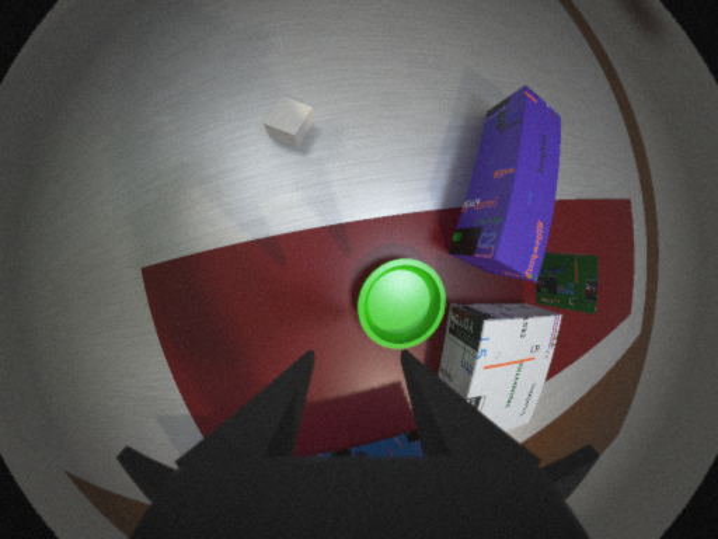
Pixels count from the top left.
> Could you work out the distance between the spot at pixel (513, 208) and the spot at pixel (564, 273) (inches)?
4.0 inches
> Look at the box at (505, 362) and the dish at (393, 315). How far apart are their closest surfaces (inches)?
0.4 inches
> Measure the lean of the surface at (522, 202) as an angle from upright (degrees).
90°
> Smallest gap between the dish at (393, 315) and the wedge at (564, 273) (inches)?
4.2 inches
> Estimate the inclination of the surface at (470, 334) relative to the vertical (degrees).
0°
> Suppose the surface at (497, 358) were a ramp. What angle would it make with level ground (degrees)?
0°
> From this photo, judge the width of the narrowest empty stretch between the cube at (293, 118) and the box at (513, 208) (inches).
4.9 inches
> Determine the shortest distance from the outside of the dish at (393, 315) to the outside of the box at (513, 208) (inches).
0.8 inches
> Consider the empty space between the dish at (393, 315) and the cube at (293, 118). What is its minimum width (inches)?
3.8 inches
